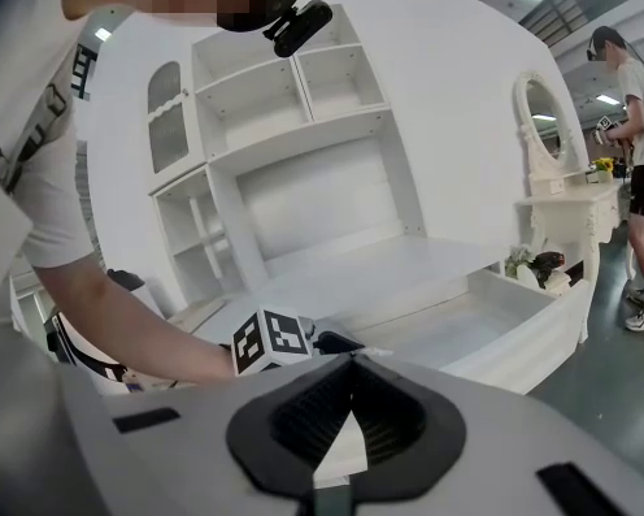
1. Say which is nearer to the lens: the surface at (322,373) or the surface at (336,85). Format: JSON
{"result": "surface at (322,373)"}
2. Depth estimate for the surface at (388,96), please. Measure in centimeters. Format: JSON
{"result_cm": 57.6}
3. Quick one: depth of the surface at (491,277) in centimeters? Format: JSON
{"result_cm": 34.0}
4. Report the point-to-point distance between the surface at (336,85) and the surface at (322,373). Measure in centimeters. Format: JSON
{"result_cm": 112.3}
